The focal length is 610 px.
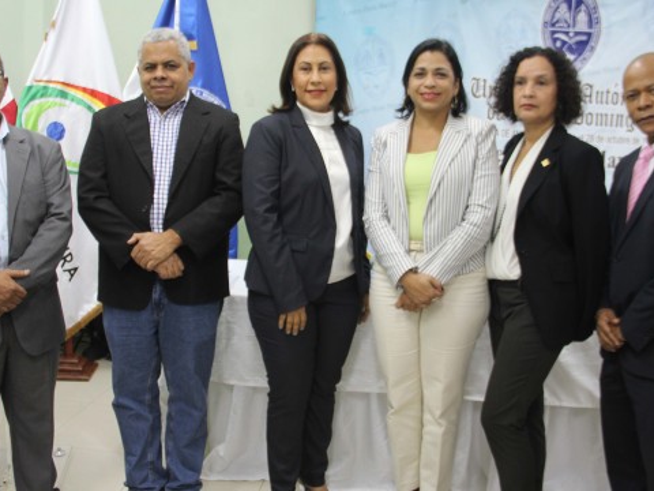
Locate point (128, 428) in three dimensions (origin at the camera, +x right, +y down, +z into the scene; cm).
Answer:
(-65, 60, 198)

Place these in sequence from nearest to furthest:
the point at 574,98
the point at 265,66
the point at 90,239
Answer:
1. the point at 574,98
2. the point at 90,239
3. the point at 265,66

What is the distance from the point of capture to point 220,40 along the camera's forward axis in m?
4.06

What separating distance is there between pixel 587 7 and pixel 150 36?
2.96m

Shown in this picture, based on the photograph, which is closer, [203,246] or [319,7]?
[203,246]

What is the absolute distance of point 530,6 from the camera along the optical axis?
3773 millimetres

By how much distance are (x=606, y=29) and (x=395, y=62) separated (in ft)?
4.25

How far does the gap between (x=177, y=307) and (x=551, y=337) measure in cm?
112

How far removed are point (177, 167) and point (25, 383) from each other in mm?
786

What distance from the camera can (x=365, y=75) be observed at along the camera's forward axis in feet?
12.7

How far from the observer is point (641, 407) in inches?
62.2

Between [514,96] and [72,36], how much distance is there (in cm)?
256

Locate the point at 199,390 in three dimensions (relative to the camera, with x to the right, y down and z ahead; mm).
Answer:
(-419, 477, 2008)

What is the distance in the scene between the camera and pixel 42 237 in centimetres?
177

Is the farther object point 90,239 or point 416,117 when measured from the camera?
point 90,239

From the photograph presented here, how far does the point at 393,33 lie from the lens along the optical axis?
12.5ft

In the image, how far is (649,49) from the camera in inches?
148

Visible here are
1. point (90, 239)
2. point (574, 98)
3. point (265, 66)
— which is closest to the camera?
point (574, 98)

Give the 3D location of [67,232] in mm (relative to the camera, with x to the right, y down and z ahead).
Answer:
(-776, -39, 1821)

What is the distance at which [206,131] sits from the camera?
1.91 m

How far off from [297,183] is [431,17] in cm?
242

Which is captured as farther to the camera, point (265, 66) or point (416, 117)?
point (265, 66)

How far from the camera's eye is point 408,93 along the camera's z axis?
192 centimetres
